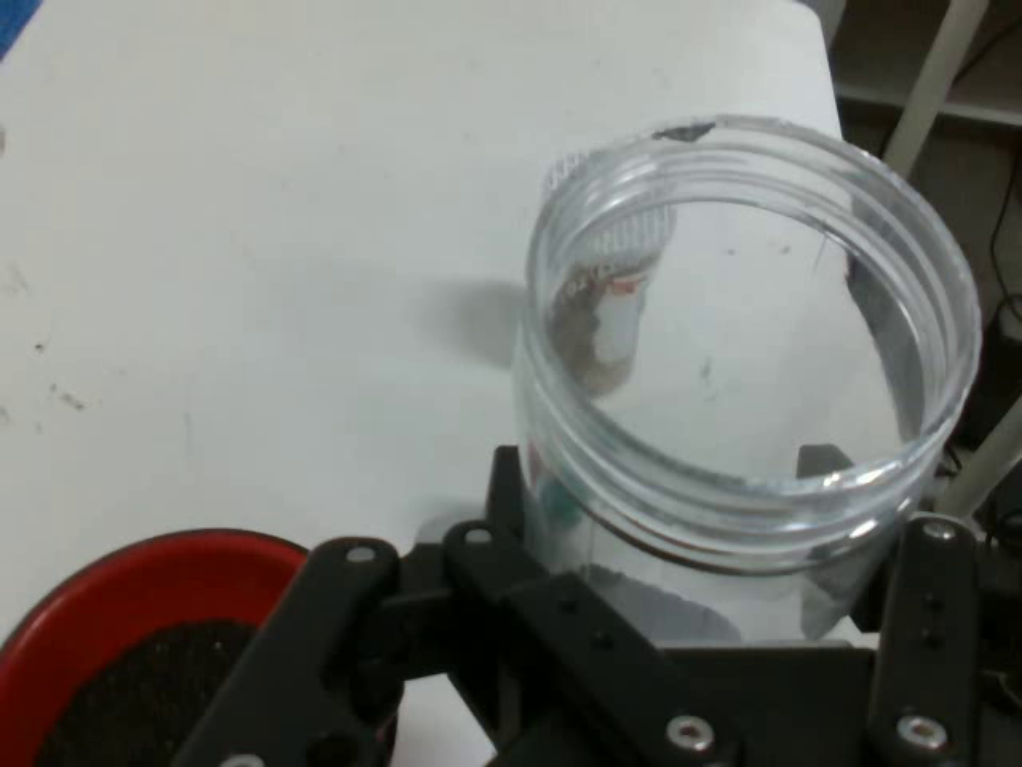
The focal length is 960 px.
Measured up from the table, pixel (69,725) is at 0.03 m.
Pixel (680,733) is 0.34 m above the table.
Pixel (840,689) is 0.33 m above the table.
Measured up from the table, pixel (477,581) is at 0.31 m.
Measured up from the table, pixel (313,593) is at 0.31 m.
